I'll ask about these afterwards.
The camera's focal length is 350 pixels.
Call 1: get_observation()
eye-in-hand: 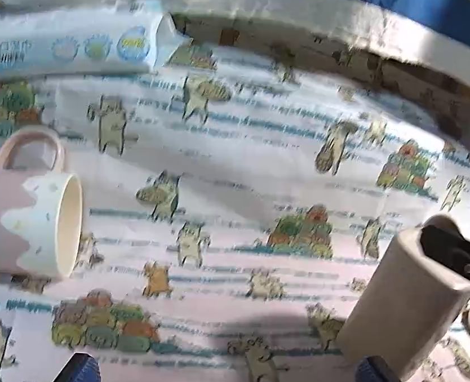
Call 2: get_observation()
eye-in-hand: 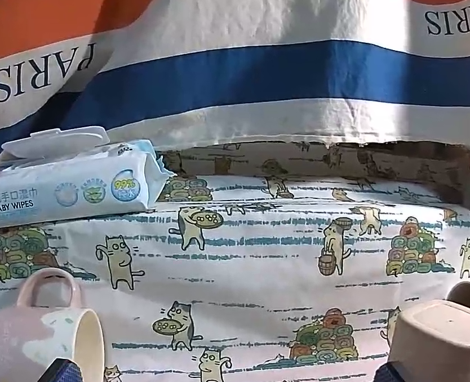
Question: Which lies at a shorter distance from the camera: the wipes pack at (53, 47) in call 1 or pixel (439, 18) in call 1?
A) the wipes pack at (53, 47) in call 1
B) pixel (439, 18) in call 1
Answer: A

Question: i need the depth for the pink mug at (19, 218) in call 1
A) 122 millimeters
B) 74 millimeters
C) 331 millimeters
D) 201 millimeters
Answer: D

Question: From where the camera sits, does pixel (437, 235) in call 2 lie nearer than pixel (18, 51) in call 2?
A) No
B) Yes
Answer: A

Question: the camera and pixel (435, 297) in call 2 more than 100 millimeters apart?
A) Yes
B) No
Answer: A

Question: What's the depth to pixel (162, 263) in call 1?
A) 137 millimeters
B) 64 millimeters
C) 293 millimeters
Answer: C

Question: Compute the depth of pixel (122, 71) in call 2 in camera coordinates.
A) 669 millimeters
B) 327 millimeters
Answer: B

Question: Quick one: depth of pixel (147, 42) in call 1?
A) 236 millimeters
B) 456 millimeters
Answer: A

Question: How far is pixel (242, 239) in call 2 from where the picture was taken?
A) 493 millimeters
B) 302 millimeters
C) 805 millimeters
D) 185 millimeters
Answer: B

